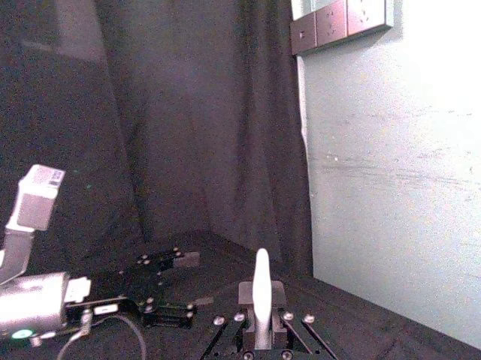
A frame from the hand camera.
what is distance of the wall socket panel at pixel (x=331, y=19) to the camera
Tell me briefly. Estimated at 709 mm.
